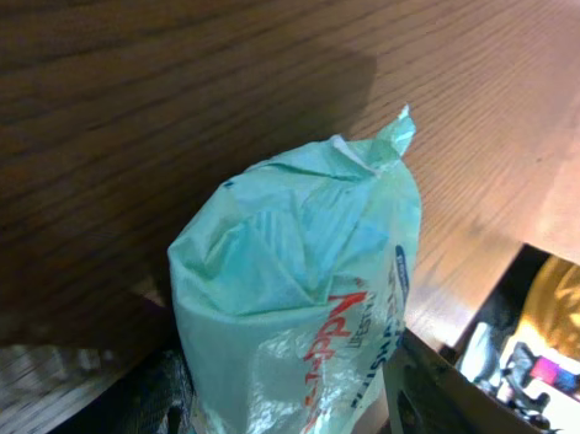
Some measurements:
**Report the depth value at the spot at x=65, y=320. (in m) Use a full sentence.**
The photo places the spot at x=65, y=320 at a depth of 0.070m.

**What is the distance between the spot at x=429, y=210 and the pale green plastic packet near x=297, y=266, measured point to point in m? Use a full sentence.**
Measured point to point, the spot at x=429, y=210 and the pale green plastic packet near x=297, y=266 are 0.152m apart.

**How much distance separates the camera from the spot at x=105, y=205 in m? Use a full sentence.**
The spot at x=105, y=205 sits 0.068m from the camera.

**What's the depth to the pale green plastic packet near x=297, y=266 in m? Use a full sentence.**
The camera is separated from the pale green plastic packet near x=297, y=266 by 0.070m.

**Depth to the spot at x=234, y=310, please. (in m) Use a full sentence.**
The estimated depth of the spot at x=234, y=310 from the camera is 0.067m.

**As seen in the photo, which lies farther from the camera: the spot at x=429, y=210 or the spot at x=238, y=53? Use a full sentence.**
In this photo, of the spot at x=429, y=210 and the spot at x=238, y=53, the more distant one is the spot at x=429, y=210.

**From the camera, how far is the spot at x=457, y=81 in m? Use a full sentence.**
From the look of it, the spot at x=457, y=81 is 0.167m from the camera.

